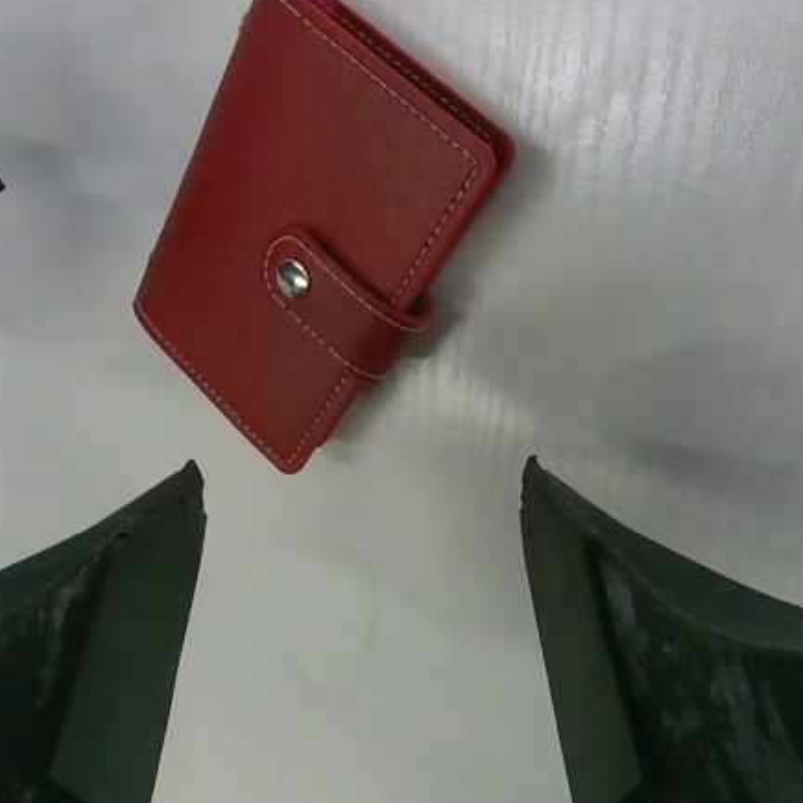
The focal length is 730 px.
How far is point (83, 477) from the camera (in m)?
0.29
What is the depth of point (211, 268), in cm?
19.1
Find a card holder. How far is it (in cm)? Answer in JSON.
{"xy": [342, 168], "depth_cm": 16.1}
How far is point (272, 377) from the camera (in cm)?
19.0
